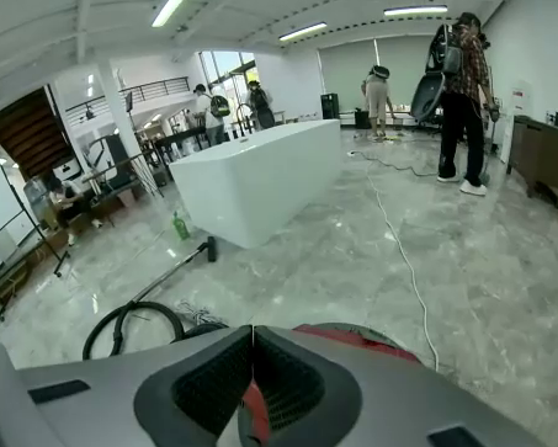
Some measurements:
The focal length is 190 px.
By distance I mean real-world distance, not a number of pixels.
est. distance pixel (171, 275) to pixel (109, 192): 3.032 meters
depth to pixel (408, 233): 1.030 meters
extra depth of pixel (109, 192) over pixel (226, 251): 1.446 meters
